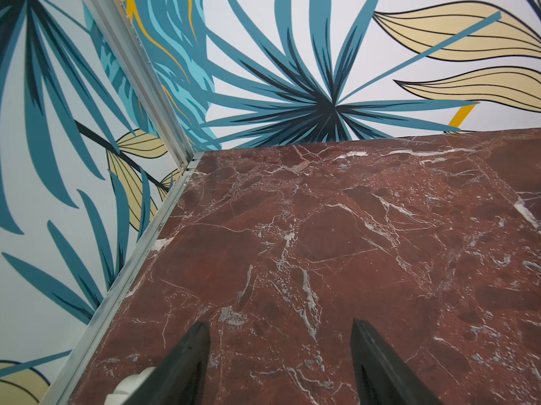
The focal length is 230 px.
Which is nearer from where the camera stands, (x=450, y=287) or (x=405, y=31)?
(x=450, y=287)

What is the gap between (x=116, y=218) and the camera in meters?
0.37

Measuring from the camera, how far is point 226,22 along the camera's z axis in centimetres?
33.4

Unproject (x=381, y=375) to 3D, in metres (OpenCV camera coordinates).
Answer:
(0.034, 0.049, 0.067)

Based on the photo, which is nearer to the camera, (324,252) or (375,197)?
(324,252)

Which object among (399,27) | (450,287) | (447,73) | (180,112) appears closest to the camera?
(450,287)

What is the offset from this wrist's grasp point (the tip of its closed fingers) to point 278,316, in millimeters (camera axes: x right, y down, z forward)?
(4, 58, 136)

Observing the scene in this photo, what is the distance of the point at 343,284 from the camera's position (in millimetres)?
239

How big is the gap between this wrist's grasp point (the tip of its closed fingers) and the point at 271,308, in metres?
0.15

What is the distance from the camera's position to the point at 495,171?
294 mm

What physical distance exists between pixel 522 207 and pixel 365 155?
0.20 m

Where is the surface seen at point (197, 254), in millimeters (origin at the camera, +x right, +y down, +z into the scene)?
(-94, 64, 301)

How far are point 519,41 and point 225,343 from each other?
0.51 metres

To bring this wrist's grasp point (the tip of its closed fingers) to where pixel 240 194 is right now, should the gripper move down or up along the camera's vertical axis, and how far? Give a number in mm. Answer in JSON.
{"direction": "up", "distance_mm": 62}

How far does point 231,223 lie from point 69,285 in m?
0.21

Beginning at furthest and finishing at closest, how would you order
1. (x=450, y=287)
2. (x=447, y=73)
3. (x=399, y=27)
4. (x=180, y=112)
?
(x=180, y=112) > (x=447, y=73) > (x=399, y=27) > (x=450, y=287)

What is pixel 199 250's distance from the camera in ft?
1.00

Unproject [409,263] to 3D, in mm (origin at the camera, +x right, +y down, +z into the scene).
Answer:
(149, 61, 238)

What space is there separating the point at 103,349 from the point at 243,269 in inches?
6.31

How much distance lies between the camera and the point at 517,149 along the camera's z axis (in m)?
0.31

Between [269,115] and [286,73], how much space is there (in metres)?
0.07

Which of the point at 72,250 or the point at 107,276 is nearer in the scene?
the point at 72,250

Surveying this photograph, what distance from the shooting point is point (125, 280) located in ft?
1.02

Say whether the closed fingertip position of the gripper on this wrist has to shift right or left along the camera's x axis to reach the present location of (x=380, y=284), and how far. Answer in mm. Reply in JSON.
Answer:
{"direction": "right", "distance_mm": 110}

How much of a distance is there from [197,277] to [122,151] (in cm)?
24.3

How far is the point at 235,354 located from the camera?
8.51 inches

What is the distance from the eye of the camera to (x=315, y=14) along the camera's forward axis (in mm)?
309
